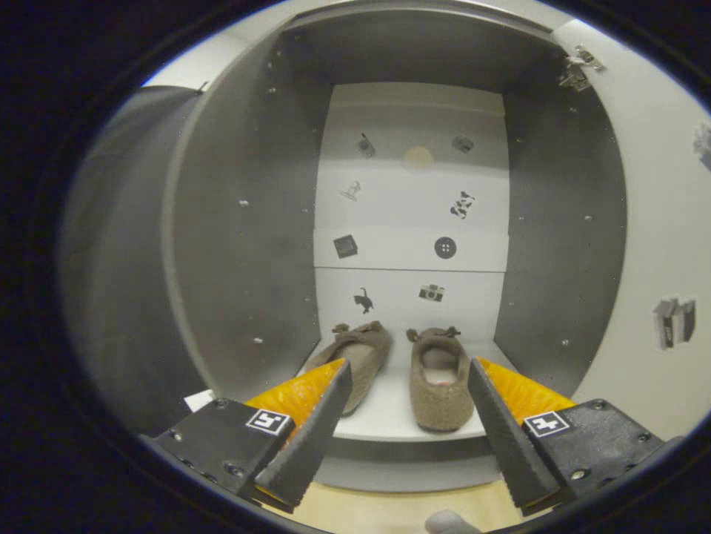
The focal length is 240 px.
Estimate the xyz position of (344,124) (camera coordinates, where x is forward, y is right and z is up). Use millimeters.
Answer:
(398, -40, 323)

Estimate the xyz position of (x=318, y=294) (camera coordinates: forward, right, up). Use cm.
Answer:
(44.7, -7.1, -5.9)

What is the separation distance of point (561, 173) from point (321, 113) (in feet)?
1.35

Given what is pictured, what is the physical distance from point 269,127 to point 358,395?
375mm

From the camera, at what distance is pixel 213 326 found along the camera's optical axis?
180mm

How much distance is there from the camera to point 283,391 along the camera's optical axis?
0.10 meters

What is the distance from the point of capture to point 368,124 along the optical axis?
15.37 inches

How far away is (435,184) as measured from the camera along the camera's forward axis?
1.262 feet

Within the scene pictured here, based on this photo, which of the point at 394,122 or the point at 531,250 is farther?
the point at 394,122

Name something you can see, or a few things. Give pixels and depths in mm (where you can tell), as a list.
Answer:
- door (675, 245)
- cabinet floor (386, 416): 222 mm

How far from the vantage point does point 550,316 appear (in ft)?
0.72

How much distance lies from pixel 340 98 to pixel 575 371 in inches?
26.18

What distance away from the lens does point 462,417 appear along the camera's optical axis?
0.18 metres

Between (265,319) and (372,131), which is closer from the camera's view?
(265,319)

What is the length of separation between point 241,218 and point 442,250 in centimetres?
32.4

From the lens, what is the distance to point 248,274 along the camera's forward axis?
0.24 metres

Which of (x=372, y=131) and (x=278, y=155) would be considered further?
(x=372, y=131)

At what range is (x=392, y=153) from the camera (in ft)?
1.28
